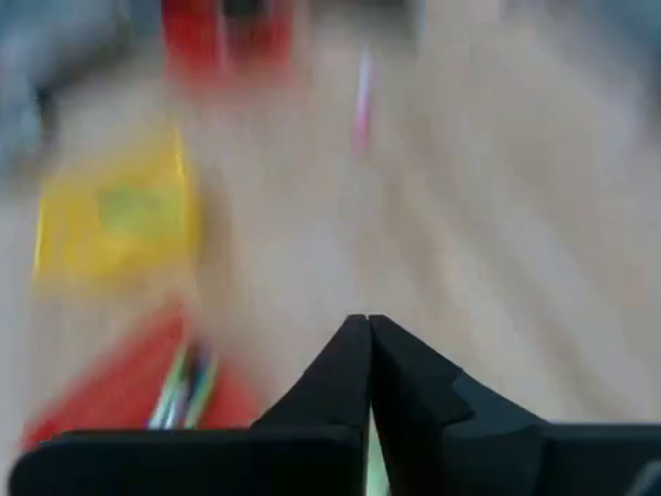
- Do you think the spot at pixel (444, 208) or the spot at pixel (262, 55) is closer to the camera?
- the spot at pixel (444, 208)
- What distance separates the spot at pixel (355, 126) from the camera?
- 16.6 in
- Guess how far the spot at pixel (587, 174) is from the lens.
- 13.4 in
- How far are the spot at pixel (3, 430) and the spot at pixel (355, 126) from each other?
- 16.5 in
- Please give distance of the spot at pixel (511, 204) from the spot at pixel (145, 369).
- 12.4 in
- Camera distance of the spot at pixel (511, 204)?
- 13.6 in
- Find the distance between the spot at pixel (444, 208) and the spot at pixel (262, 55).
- 11.3 in
